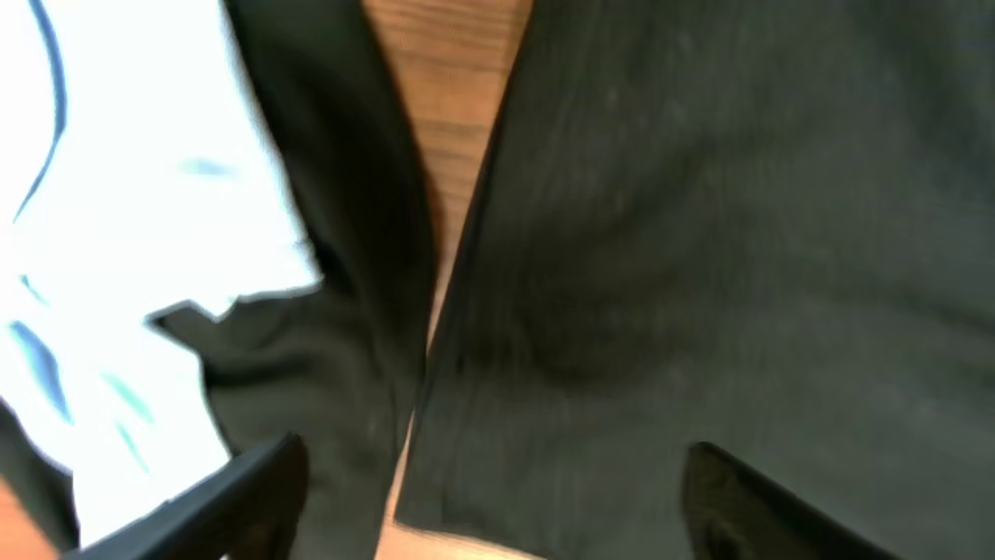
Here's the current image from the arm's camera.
Prompt: Along the approach direction, how far must the gripper still advance to reach the black garment at pixel x=723, y=290? No need to be exact.
Response: 8 cm

Prompt: how far left or right do the fingers have to go to be in line with the black garment at pixel x=723, y=290
No need to be exact.
Response: right: 8 cm

